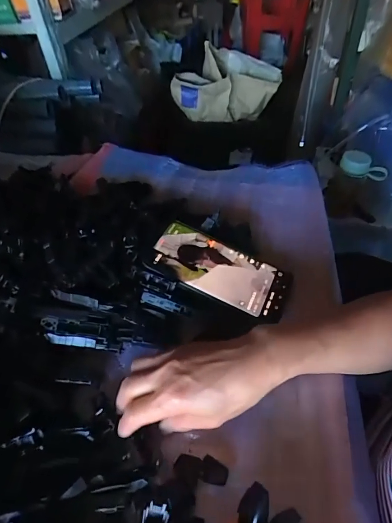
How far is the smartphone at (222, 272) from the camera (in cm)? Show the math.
Opposite edges: (156, 242), (284, 303)
True size parallel to the image plane ≈ 16.3 cm
Size in the image = √((284 − 156)² + (303 − 242)²) = 142 px
Focal length ≈ 350 px
Distance from the camera = focal length × true size / size in the image = 350 × 16.3 / 142 = 40.2 cm
